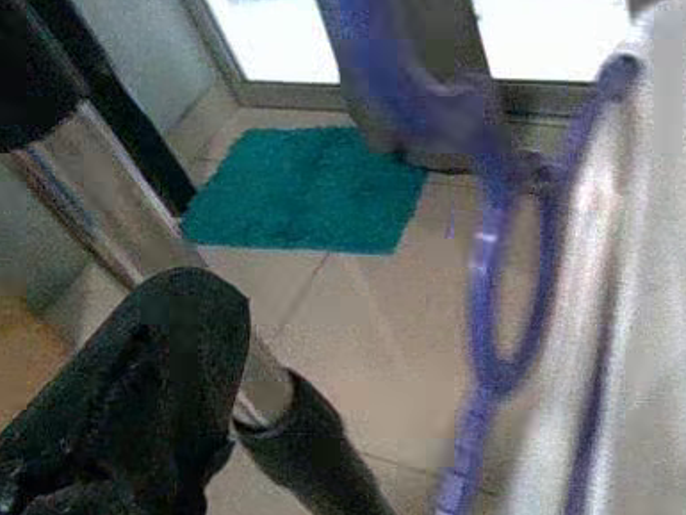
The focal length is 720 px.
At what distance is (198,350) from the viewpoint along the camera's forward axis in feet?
0.291

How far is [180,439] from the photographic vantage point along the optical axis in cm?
8.4

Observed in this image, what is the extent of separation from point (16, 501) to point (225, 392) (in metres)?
0.034

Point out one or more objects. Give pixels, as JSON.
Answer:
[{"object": "purple hanger", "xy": [481, 273]}]

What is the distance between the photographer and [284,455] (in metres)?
0.239

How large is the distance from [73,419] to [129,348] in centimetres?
1.1

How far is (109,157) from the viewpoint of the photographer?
16.6 cm

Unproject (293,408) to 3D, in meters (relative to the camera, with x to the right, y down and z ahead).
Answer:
(-0.015, 0.049, 0.237)

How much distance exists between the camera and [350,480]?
26.8 cm

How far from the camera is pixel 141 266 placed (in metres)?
0.181

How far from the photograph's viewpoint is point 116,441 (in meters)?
0.072

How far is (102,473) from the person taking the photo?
7.0 centimetres

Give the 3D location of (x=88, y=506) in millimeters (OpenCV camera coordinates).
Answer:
(-22, 22, 66)
